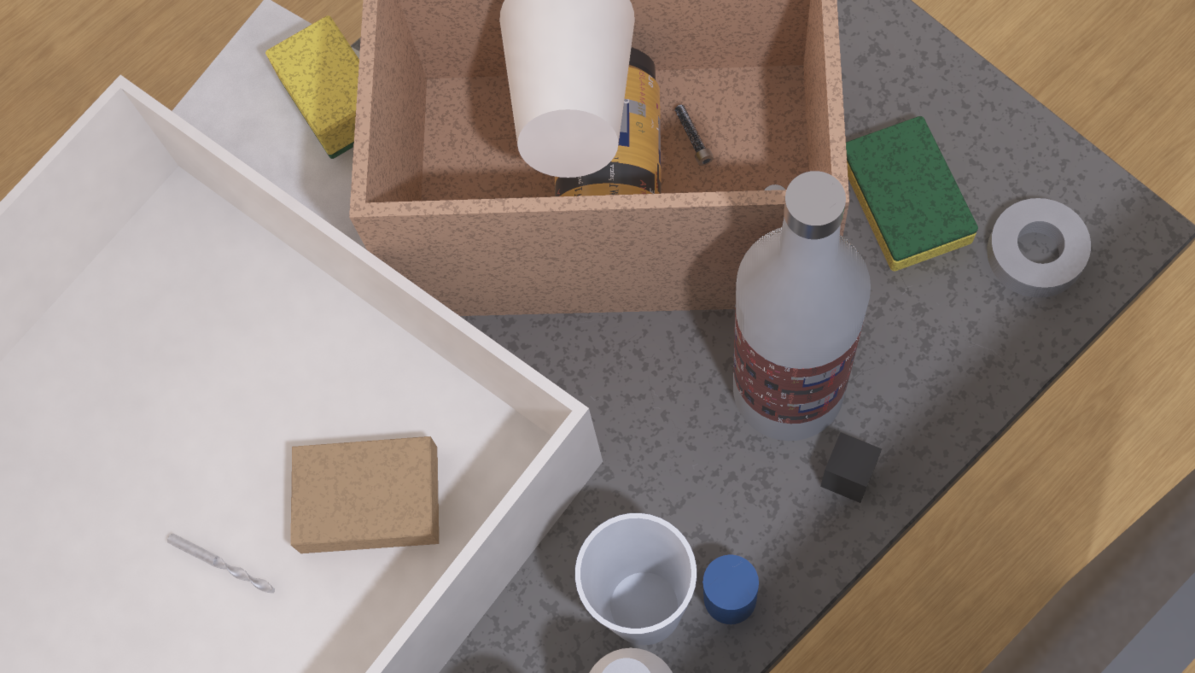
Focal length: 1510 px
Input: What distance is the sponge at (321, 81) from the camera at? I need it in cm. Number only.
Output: 109.8
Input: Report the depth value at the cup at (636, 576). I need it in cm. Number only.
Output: 99.3
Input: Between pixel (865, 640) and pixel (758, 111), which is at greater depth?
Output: pixel (865, 640)
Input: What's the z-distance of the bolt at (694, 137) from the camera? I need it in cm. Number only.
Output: 109.2
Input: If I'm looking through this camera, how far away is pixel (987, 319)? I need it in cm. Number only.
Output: 104.1
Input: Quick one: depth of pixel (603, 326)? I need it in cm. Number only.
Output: 106.0
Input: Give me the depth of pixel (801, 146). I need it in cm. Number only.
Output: 109.3
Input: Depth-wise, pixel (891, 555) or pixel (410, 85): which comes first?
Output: pixel (410, 85)
